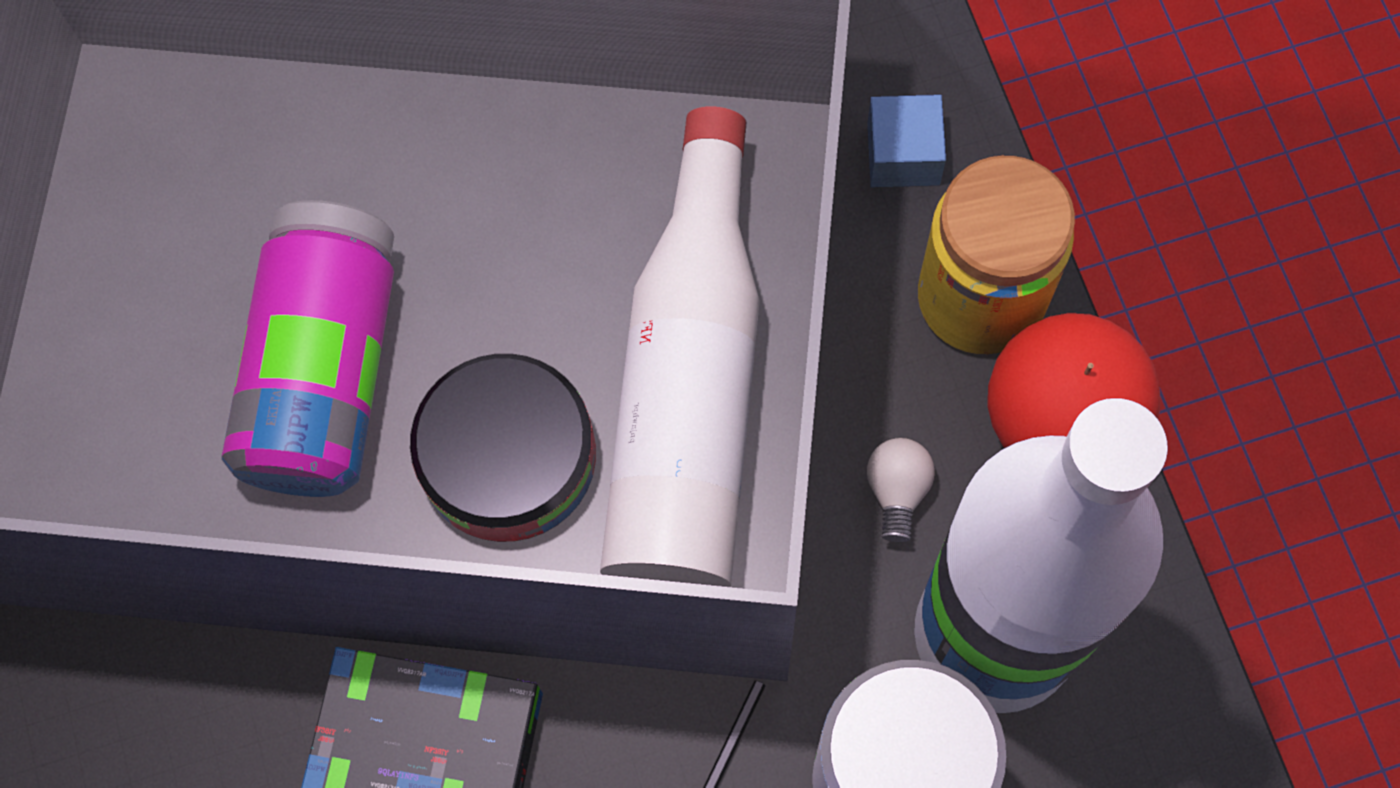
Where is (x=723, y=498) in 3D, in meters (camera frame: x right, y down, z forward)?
(0.011, 0.047, 0.837)

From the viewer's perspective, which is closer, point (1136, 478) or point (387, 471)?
point (1136, 478)

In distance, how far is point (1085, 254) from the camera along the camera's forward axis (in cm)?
167.9

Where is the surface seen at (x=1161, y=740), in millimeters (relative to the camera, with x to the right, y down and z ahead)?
(210, 158, 849)

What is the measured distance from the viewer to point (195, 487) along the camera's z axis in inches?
35.25

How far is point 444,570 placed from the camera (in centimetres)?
70.8

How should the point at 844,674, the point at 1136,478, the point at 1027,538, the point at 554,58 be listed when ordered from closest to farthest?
the point at 1136,478
the point at 1027,538
the point at 844,674
the point at 554,58

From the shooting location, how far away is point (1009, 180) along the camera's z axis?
0.828 m

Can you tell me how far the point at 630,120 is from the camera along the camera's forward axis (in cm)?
95.1

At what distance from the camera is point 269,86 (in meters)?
0.962

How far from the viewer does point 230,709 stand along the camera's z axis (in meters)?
0.864

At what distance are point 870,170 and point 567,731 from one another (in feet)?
1.036

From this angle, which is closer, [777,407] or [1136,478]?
[1136,478]

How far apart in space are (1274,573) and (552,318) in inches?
35.06

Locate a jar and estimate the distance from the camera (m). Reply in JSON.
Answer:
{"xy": [311, 351], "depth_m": 0.849}

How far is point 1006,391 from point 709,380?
135 millimetres

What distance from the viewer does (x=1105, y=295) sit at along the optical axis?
1666mm

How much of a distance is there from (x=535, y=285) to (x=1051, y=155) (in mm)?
900

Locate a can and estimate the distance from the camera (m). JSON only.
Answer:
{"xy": [503, 447], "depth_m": 0.861}
